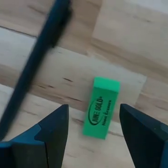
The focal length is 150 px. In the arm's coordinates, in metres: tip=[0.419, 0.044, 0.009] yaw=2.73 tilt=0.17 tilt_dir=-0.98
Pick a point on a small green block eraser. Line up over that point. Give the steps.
Small green block eraser: at (101, 114)
Spot straight below the gripper: (96, 106)
Error right in the image ≈ 0.004 m
Error up in the image ≈ -0.007 m
Image right, in the arm's axes = (cos(yaw), sin(yaw)) = (cos(2.73), sin(2.73)) = (-0.916, 0.400)
Image up, in the arm's axes = (-sin(yaw), cos(yaw)) = (-0.400, -0.916)
Move = error right * image right + error up * image up = 0.004 * (-0.916, 0.400) + (-0.007) * (-0.400, -0.916) = (-0.001, 0.008) m
New position = tip + move = (0.419, 0.044) + (-0.001, 0.008) = (0.418, 0.052) m
Distance to move = sqrt((-0.001)^2 + 0.008^2) = 0.008 m
Already lined up (within 0.02 m)? 0.008 < 0.02, so yes
